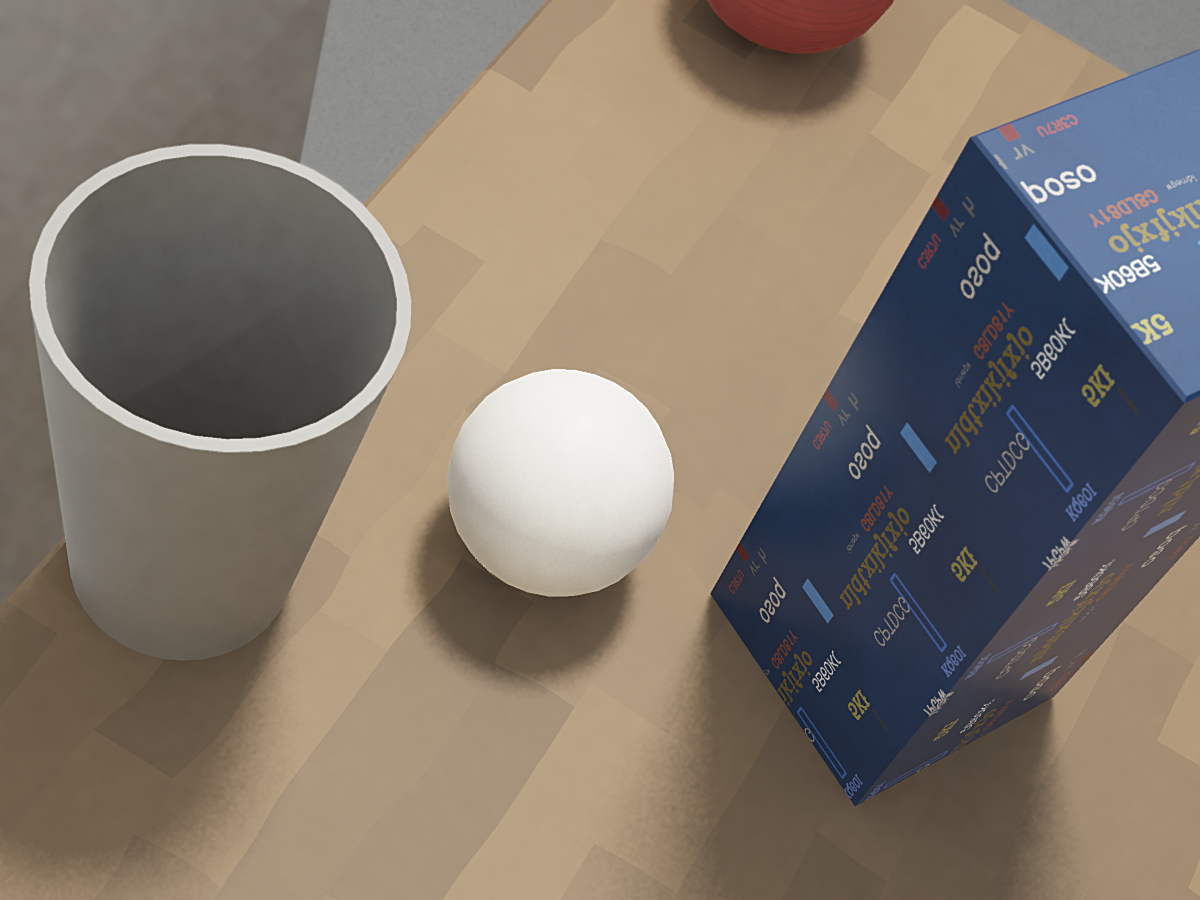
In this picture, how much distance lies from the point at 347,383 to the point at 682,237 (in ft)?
0.563

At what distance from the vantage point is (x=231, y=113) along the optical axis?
2.907 ft

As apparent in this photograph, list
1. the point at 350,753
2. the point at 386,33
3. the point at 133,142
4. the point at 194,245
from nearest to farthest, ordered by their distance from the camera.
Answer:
the point at 194,245
the point at 350,753
the point at 133,142
the point at 386,33

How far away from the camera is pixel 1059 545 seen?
1.484ft

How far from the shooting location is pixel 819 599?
53.8cm

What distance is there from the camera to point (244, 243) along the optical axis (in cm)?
49.8

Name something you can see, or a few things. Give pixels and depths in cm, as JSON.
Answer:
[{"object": "box", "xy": [993, 442], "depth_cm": 45.8}, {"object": "ball", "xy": [560, 483], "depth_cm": 52.9}]

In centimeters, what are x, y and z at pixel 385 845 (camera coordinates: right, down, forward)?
(-5.1, 9.3, 52.5)

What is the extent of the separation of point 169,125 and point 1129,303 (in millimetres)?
500

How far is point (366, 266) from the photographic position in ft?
1.580

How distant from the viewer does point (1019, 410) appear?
0.447m

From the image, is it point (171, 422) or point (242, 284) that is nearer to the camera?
point (242, 284)

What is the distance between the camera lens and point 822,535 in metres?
0.526

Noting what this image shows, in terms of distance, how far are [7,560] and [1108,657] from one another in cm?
52.0

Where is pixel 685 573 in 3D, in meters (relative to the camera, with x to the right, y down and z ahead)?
(0.022, 0.032, 0.585)

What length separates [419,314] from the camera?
2.001 feet

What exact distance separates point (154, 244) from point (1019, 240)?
7.50 inches

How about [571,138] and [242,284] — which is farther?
[571,138]
